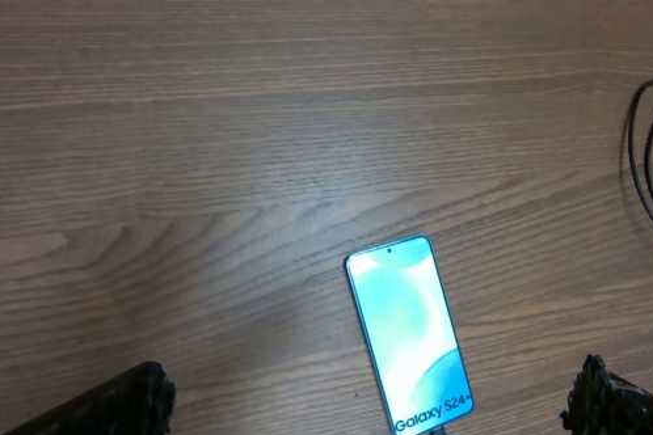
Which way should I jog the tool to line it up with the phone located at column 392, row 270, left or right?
right
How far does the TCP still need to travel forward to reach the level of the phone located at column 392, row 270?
approx. 0.233 m
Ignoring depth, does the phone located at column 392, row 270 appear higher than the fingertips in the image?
yes
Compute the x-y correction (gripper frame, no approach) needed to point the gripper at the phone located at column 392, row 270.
right 0.013 m and down 0.107 m
